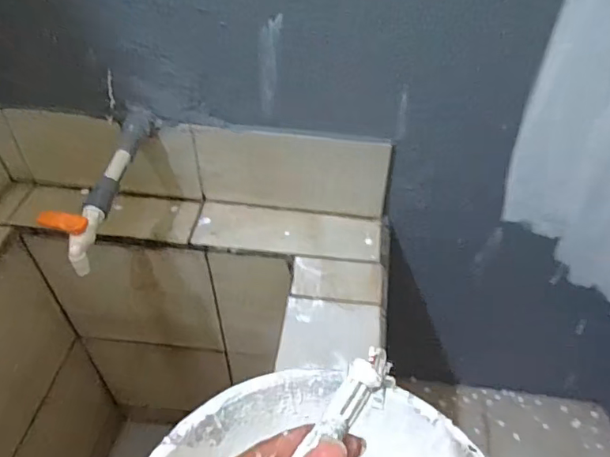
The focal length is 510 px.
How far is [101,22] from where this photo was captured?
0.729 meters

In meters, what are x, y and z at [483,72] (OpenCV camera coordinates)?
(0.241, -0.210, 0.683)

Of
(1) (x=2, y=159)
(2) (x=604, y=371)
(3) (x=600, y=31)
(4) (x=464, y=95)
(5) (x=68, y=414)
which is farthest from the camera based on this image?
(2) (x=604, y=371)

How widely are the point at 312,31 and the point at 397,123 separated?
17.7 centimetres

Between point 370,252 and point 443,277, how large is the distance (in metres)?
0.217

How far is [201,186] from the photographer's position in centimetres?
87.5

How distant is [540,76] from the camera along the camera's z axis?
2.195 ft

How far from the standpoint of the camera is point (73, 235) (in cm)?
64.6

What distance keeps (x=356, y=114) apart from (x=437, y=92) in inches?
4.65

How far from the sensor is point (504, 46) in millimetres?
654

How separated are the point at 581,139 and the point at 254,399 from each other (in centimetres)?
59.5

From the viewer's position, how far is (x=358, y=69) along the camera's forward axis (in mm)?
704

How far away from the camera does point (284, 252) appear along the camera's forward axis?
809mm

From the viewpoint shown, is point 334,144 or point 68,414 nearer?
point 334,144

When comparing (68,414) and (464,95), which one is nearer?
(464,95)

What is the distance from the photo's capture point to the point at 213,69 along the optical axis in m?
0.733

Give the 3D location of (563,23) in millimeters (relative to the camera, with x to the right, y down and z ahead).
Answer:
(317, -252, 618)

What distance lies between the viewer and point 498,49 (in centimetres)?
65.7

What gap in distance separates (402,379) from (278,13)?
2.976 feet

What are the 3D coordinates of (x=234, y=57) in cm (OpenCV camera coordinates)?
(-9.7, -23.7, 71.4)

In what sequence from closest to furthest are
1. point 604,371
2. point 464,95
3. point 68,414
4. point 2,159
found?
point 464,95, point 2,159, point 68,414, point 604,371

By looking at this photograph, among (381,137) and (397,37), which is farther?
(381,137)

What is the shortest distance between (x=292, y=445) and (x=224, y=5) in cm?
60.7
